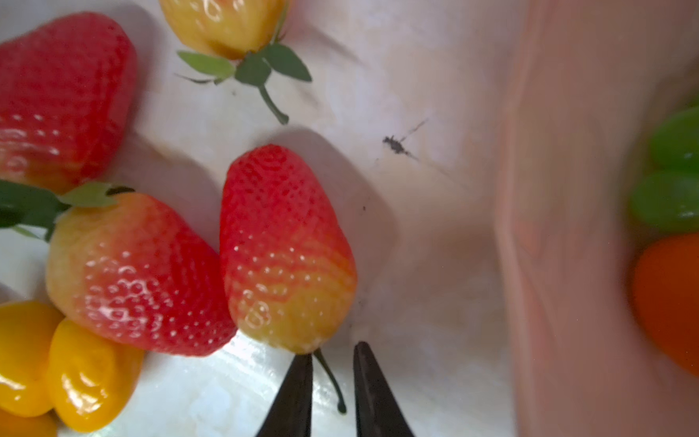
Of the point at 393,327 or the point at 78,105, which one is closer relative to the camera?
the point at 78,105

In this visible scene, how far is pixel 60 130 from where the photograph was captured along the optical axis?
6.9cm

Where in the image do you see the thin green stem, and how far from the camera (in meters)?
(336, 388), 0.106 meters

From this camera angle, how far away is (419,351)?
107mm

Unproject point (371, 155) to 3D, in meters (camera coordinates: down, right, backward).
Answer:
(-0.022, 0.008, -0.100)

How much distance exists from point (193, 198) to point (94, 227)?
0.03m

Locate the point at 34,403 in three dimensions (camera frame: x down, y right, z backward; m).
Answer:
(0.058, -0.107, -0.085)

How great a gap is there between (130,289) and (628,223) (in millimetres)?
163

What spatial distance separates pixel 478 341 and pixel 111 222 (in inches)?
5.15

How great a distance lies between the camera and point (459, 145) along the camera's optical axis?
10.2cm

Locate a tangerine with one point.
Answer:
(681, 301)

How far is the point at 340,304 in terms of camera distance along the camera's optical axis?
3.10 inches

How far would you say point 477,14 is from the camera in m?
0.10

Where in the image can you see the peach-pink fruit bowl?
(559, 186)

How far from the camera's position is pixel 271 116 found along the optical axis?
0.313 ft

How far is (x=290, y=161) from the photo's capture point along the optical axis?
3.27 inches

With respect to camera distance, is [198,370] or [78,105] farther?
[198,370]

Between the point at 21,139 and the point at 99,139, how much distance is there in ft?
0.05

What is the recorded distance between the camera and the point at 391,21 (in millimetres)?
96
